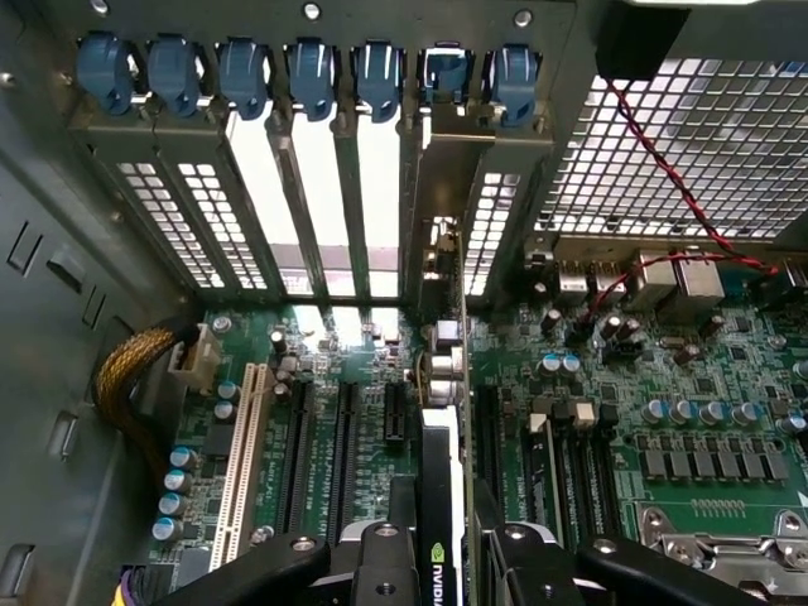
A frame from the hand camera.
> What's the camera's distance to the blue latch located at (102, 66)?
Estimated at 14.2 centimetres.
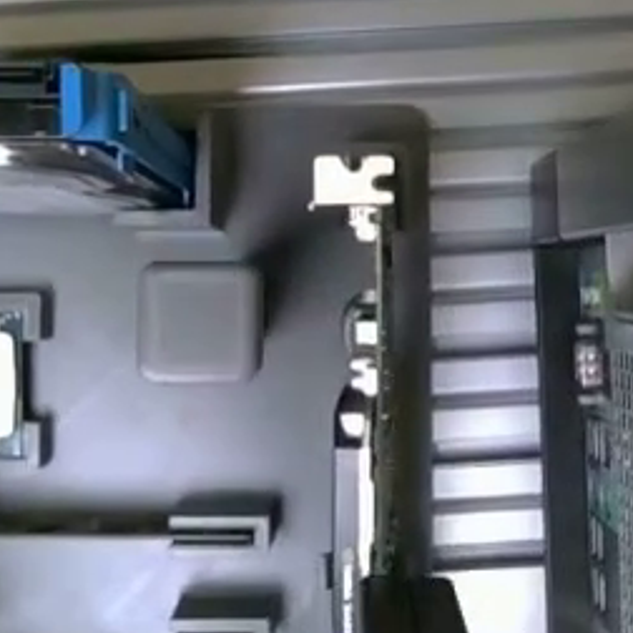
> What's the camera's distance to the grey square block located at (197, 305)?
Estimated at 23.2 centimetres.
